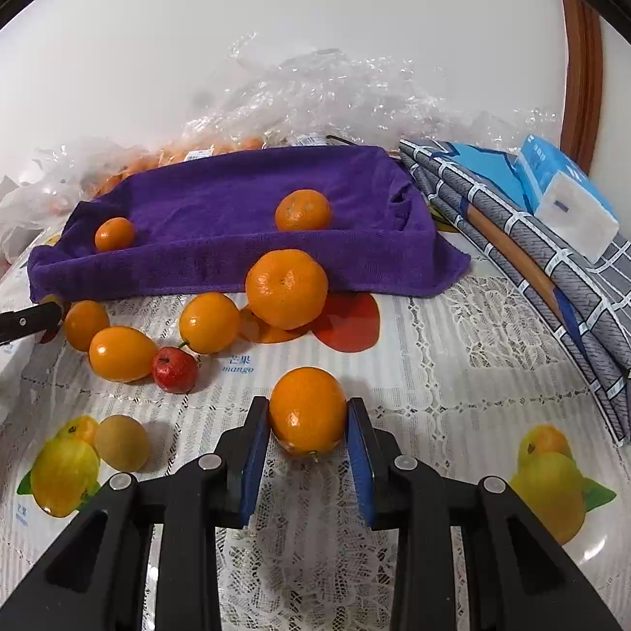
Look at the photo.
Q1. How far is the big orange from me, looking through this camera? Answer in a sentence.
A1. Seen from the camera, the big orange lies at a depth of 0.143 m.

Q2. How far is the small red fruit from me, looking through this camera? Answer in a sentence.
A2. Seen from the camera, the small red fruit lies at a depth of 0.134 m.

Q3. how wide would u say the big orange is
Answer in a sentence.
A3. The span of the big orange from edge to edge is 0.042 m.

